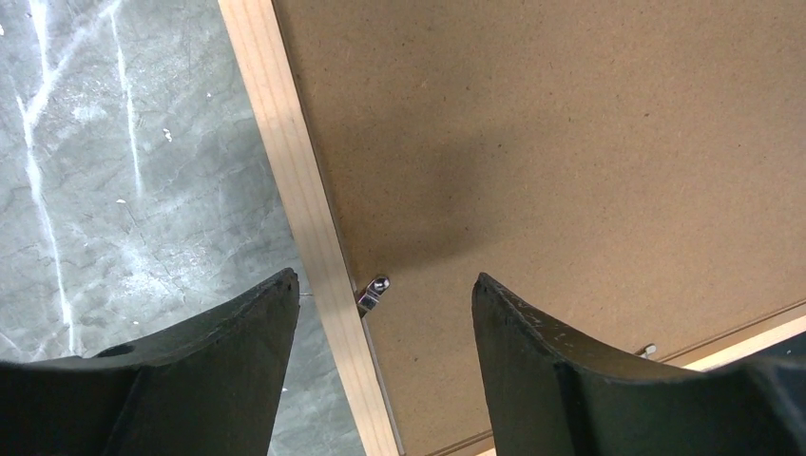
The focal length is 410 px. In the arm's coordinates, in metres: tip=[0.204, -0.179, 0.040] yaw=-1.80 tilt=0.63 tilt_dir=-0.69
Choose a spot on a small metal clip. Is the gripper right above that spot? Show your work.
Small metal clip: at (374, 293)
Where the gripper would land: (370, 255)
Offset right in the picture ≈ 0.001 m
Offset up in the picture ≈ -0.016 m
Picture right, in the arm's axes = (cos(yaw), sin(yaw)) = (cos(-1.80), sin(-1.80)) = (-0.227, -0.974)
Picture up, in the arm's axes = (-sin(yaw), cos(yaw)) = (0.974, -0.227)
Move = offset right · picture right + offset up · picture up = 0.001 · (-0.227, -0.974) + (-0.016) · (0.974, -0.227) = (-0.016, 0.003) m
New position = tip + move = (0.204, -0.179) + (-0.016, 0.003) = (0.188, -0.176) m
Distance to move = √((-0.016)² + 0.003²) = 0.016 m
Lined up (within 0.02 m)? 0.016 < 0.02, so yes
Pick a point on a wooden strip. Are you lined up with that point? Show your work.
Wooden strip: at (295, 161)
Where the gripper would land: (370, 255)
Offset right in the picture ≈ -0.028 m
Offset up in the picture ≈ 0.042 m
Picture right, in the arm's axes = (cos(yaw), sin(yaw)) = (cos(-1.80), sin(-1.80)) = (-0.227, -0.974)
Picture up, in the arm's axes = (-sin(yaw), cos(yaw)) = (0.974, -0.227)
Move = offset right · picture right + offset up · picture up = -0.028 · (-0.227, -0.974) + 0.042 · (0.974, -0.227) = (0.047, 0.018) m
New position = tip + move = (0.204, -0.179) + (0.047, 0.018) = (0.251, -0.161) m
Distance to move = √(0.047² + 0.018²) = 0.050 m
Lined up (within 0.02 m)? 0.050 ≥ 0.02, so no
